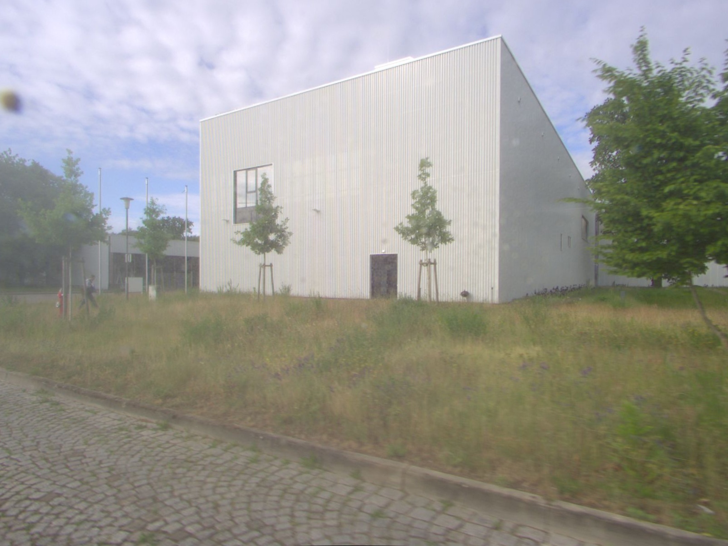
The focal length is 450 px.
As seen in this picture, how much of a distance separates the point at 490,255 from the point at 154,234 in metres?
19.6

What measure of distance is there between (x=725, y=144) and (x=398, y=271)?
22431mm

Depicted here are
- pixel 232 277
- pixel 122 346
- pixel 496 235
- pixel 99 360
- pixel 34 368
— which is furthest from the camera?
pixel 232 277

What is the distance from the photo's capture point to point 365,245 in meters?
29.4

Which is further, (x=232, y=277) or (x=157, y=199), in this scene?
(x=232, y=277)

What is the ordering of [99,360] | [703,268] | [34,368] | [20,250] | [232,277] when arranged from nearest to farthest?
[703,268] → [34,368] → [99,360] → [232,277] → [20,250]

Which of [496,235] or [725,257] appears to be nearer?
[725,257]

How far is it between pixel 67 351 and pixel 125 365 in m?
1.85

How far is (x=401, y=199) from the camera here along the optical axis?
92.3 feet

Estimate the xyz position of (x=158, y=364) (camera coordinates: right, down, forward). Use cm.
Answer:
(-323, 137, 686)

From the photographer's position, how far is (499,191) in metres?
25.0

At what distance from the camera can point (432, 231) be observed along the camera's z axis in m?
17.2

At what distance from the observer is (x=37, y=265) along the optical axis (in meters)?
48.0

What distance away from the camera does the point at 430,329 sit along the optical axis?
32.8ft

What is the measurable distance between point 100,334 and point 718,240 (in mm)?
12338

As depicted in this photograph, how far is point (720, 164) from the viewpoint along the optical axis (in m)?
5.72

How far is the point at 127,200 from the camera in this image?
2264 cm

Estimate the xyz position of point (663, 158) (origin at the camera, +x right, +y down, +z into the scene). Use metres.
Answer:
(4.06, -1.50, 6.24)

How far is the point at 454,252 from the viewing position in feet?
86.3

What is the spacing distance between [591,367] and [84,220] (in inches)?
554

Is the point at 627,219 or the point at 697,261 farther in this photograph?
the point at 627,219

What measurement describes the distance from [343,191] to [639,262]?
2490cm

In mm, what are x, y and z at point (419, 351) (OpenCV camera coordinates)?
(1011, 1392, 8242)
